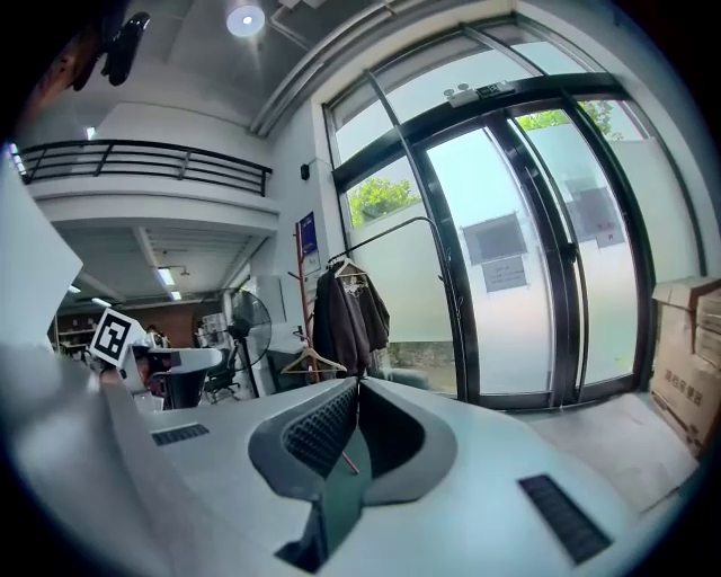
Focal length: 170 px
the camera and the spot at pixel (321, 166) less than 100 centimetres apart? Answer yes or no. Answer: No.
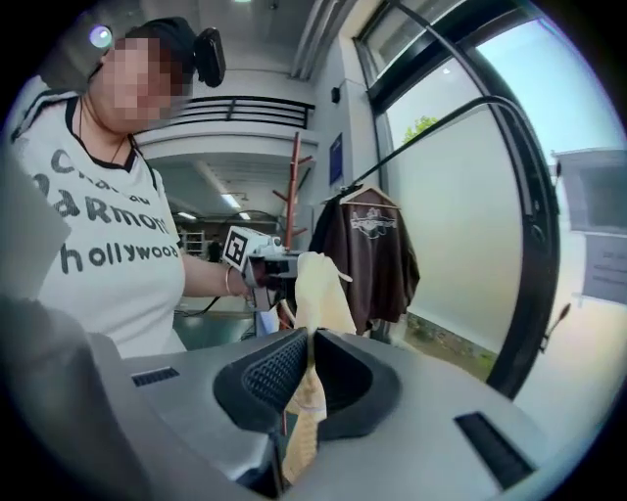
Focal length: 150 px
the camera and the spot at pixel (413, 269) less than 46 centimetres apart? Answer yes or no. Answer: No.
